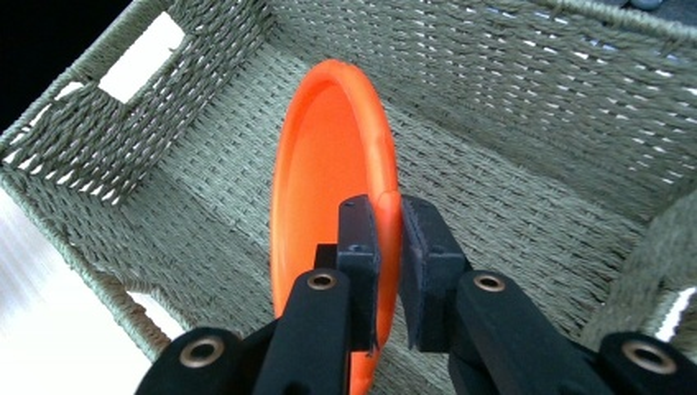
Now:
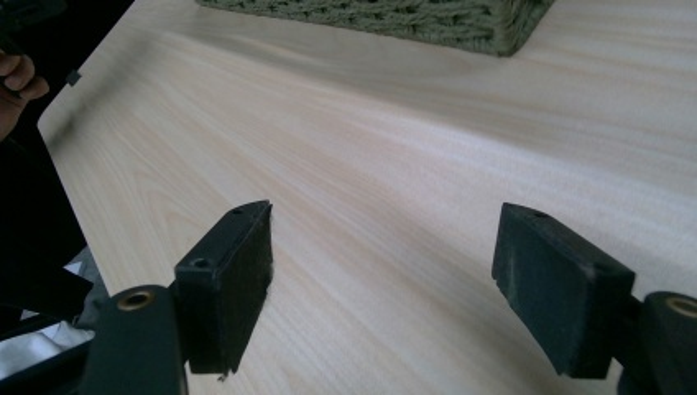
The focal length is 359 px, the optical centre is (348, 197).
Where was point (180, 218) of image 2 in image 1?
out of view
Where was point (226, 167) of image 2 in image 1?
out of view
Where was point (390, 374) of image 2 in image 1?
out of view
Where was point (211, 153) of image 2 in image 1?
out of view
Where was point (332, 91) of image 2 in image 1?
out of view
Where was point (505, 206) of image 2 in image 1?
on the gripper
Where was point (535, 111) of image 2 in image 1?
out of view
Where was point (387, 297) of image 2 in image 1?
out of view
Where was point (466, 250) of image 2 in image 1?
out of view
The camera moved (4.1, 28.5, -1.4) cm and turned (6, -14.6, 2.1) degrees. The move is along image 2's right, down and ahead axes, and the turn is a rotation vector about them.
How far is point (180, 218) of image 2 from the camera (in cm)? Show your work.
In image 1: out of view, so can't triangulate
Depth by eye ~ 25.3 cm
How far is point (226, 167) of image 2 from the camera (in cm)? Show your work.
In image 1: out of view, so can't triangulate
Depth by eye ~ 25.2 cm
